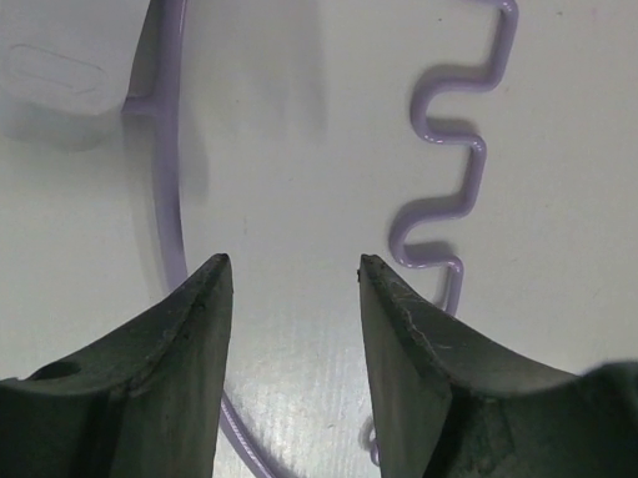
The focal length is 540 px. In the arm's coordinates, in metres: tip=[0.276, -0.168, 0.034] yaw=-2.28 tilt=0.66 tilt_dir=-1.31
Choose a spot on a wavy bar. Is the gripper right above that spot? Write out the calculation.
Wavy bar: at (478, 164)
Where the gripper would land: (262, 230)
Error right in the image ≈ 0.085 m
Error up in the image ≈ 0.012 m
Image right, in the arm's axes = (cos(yaw), sin(yaw)) = (cos(-2.28), sin(-2.28)) = (-0.651, -0.759)
Image up, in the arm's axes = (-sin(yaw), cos(yaw)) = (0.759, -0.651)
Move = error right · image right + error up · image up = 0.085 · (-0.651, -0.759) + 0.012 · (0.759, -0.651) = (-0.046, -0.072) m
Goal = tip + move = (0.276, -0.168) + (-0.046, -0.072) = (0.230, -0.240) m
Length of the move = √((-0.046)² + (-0.072)²) = 0.085 m
Lined up (within 0.02 m)? 0.085 ≥ 0.02, so no
